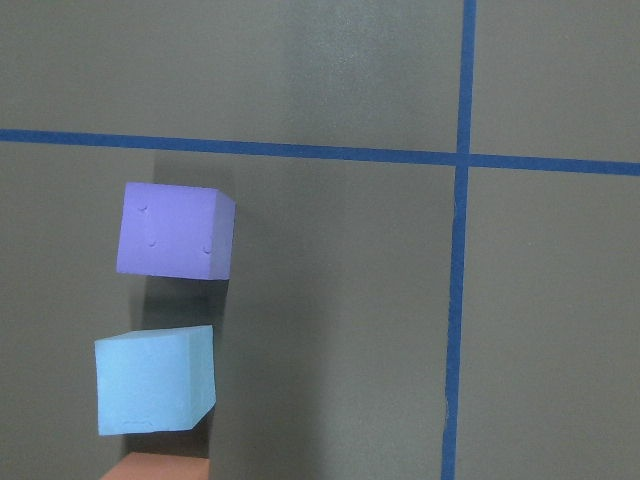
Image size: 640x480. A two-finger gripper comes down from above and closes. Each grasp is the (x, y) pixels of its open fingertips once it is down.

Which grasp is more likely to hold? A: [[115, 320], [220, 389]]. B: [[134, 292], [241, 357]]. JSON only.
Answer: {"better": "A", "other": "slips"}

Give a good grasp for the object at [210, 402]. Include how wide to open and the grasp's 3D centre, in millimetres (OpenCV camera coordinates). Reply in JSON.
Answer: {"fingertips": [[159, 313], [165, 437]], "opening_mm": 86, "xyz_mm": [-111, 95, 323]}

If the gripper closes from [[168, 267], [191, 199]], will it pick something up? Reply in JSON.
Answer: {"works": false, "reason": "too_narrow"}

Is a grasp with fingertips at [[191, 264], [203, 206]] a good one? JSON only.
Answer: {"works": false, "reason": "too_narrow"}

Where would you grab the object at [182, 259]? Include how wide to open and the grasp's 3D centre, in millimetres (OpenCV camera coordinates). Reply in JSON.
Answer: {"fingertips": [[160, 292], [199, 174]], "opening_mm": 89, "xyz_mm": [-100, -4, 331]}

